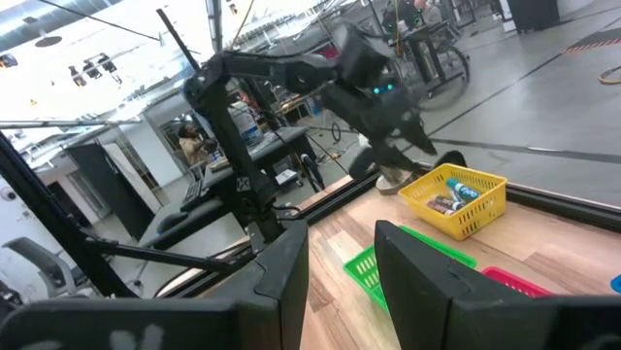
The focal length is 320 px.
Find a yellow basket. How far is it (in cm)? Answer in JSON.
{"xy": [460, 224], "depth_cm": 45.7}
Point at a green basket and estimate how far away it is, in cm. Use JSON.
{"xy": [361, 266], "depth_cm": 46.7}
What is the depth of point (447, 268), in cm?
6.9
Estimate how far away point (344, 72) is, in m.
0.483
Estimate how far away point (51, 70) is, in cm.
358.5
